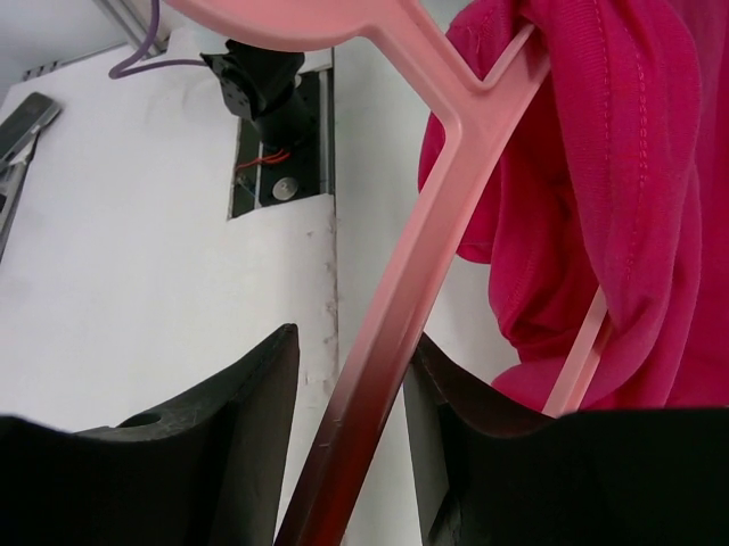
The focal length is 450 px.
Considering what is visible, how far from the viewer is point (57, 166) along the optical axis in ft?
2.188

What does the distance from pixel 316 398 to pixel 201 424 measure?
0.325 meters

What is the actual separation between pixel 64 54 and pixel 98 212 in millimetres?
419

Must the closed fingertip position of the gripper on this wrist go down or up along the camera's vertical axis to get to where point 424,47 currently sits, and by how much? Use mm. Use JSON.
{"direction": "up", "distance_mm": 79}

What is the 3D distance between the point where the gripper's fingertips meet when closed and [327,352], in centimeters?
25.8

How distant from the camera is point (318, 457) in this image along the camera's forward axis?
106mm

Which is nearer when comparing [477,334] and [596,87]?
[596,87]

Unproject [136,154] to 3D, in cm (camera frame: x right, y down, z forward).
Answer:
(-32.0, -17.0, 62.0)

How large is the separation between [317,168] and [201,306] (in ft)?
0.639

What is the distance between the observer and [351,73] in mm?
559

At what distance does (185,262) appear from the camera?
502mm

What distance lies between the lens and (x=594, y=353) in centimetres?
16.9

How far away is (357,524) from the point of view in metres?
0.335

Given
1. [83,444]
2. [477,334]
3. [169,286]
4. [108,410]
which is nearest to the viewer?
[83,444]

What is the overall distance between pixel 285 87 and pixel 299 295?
8.26 inches

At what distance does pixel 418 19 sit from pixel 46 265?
63.2cm

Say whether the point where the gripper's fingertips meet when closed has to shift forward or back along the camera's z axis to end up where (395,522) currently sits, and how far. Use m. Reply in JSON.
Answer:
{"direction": "forward", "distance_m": 0.178}

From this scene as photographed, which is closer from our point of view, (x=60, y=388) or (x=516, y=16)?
(x=516, y=16)

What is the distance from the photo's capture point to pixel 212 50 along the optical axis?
0.404m

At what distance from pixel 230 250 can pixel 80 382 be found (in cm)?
21.2

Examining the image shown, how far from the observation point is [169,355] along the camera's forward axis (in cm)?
45.2

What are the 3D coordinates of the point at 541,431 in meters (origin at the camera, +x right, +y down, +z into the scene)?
(0.015, 0.013, 0.038)

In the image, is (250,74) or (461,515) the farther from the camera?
(250,74)

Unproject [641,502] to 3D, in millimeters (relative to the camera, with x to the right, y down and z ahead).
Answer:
(18, 15, 30)

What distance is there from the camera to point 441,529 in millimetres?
74

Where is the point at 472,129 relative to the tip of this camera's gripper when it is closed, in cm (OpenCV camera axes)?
(3.5, -6.1, -2.3)

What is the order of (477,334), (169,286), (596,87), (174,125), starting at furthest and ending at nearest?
1. (174,125)
2. (169,286)
3. (477,334)
4. (596,87)
